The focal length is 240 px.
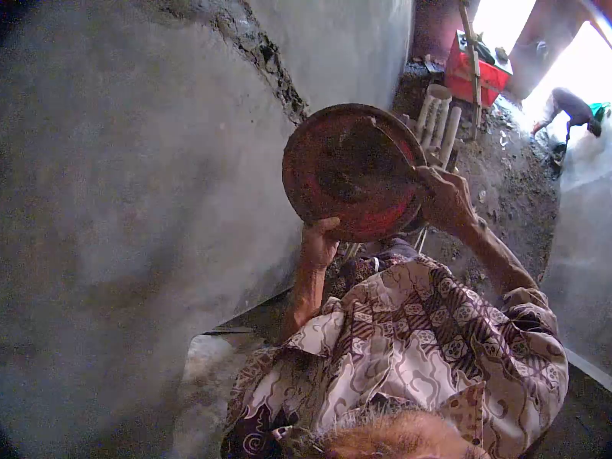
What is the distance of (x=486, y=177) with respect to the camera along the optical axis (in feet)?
7.371

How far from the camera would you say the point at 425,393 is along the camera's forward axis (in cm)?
15.1

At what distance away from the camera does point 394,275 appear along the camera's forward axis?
410 millimetres

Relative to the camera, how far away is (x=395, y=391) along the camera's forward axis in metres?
0.166

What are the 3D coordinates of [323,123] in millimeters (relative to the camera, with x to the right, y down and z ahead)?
(37, -224, 465)

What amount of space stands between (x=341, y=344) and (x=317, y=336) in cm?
4.5

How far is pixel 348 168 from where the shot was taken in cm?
45.8

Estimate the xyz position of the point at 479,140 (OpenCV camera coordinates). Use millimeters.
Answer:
(2248, -1184, 2299)

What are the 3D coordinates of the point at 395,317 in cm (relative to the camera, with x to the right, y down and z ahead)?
(12.3, 11.9, 29.0)

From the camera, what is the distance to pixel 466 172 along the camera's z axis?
2.343 metres

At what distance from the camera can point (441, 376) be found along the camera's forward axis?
16.5 centimetres

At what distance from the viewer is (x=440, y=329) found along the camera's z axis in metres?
0.234

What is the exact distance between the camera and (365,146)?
1.498 ft
